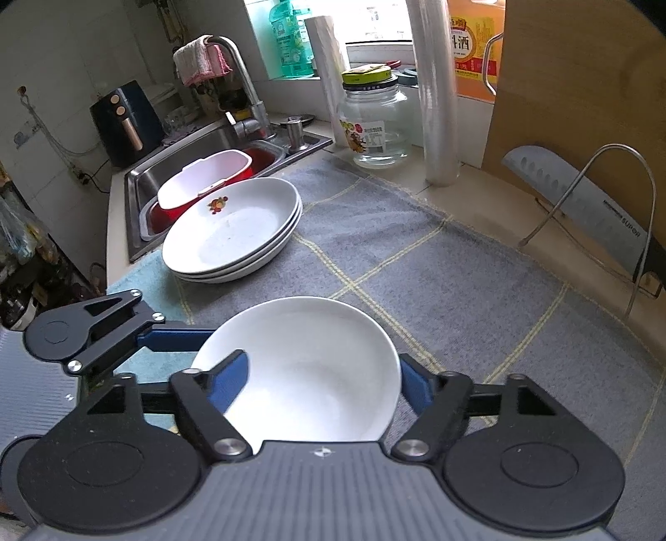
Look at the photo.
How far away from the viewer does the stainless sink at <154, 177> sit?
around 885 millimetres

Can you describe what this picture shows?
A gripper holds a white bowl over a kitchen counter covered with a grey cloth, with stacked white dishes, a clear jar, a knife in a stand and a sink nearby.

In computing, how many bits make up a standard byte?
Eight bits

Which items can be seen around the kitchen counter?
Bowls, plates, a jar, a knife, a sink, a faucet, a cloth and a cutting board

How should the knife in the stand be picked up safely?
By its handle, keeping clear of the blade

Where along the depth axis is the surface at <147, 272>, counting from the camera?
around 404 millimetres

